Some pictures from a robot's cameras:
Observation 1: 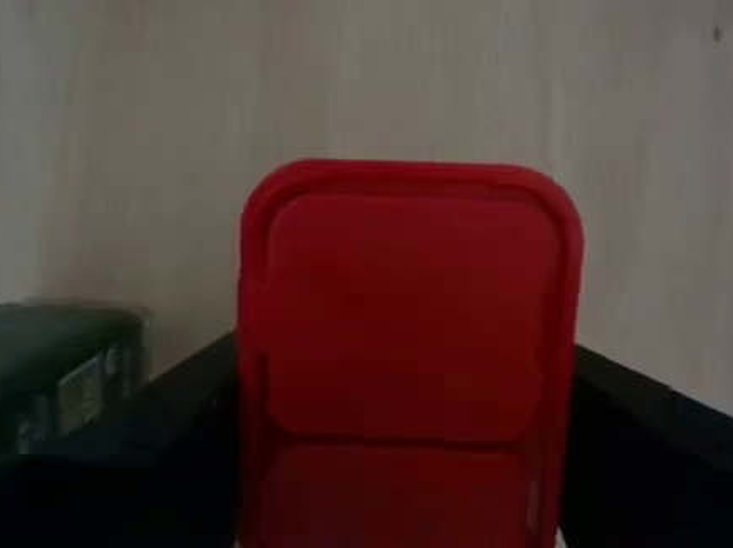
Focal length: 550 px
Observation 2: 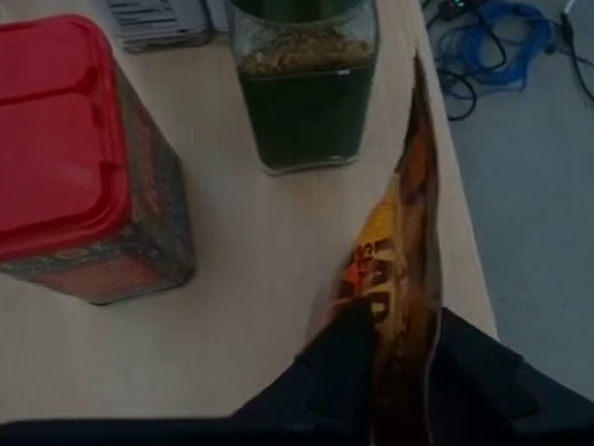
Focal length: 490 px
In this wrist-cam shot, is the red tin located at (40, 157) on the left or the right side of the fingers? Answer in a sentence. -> Horizontally, the red tin located at (40, 157) is offset from the gripper to the left.
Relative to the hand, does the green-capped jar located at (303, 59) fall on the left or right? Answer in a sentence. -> To bring the tool in line with the green-capped jar located at (303, 59), nudge it left.
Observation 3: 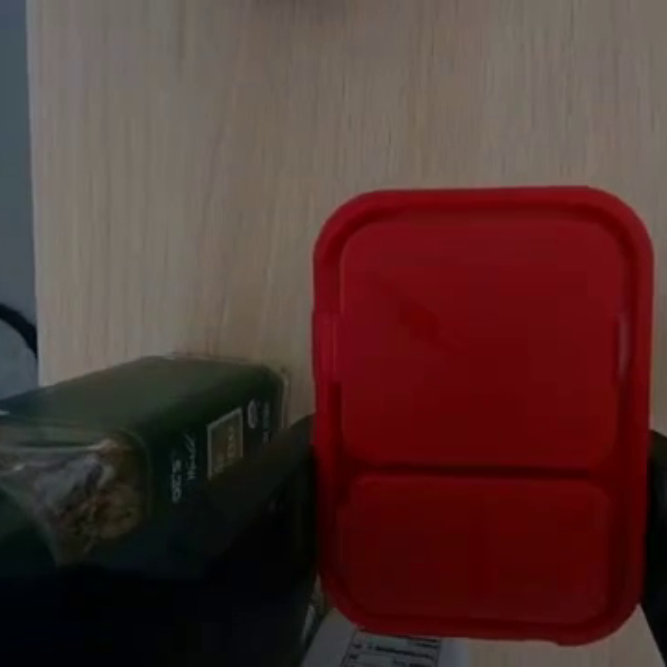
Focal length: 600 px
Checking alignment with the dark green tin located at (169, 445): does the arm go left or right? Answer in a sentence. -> To grasp the dark green tin located at (169, 445), the jaws have to slide left.
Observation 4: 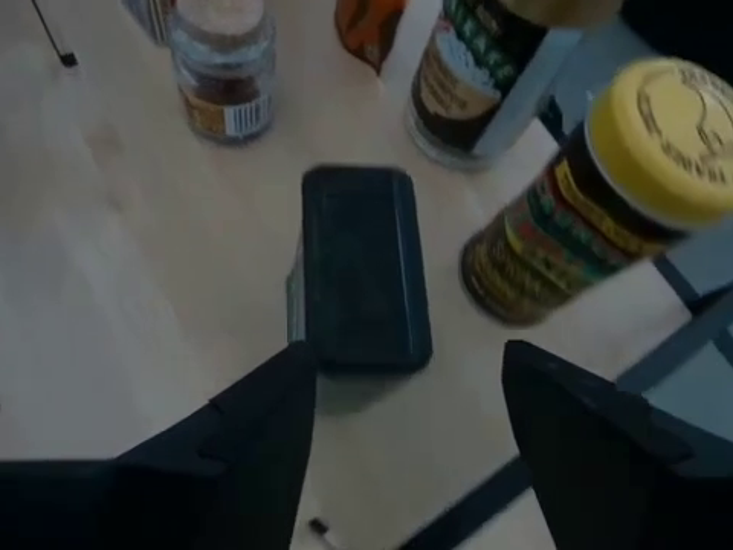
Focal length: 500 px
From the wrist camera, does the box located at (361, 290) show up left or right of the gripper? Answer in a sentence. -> The side of the gripper that the box located at (361, 290) is on is the left.
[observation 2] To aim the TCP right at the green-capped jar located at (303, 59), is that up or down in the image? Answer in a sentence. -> Per the wrist feed, pointing the jaws at the green-capped jar located at (303, 59) needs a move up.
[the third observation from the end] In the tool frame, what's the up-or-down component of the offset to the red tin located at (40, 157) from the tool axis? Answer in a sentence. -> The gripper's vertical error to the red tin located at (40, 157), expressed in its own frame, is 3.2 cm up.
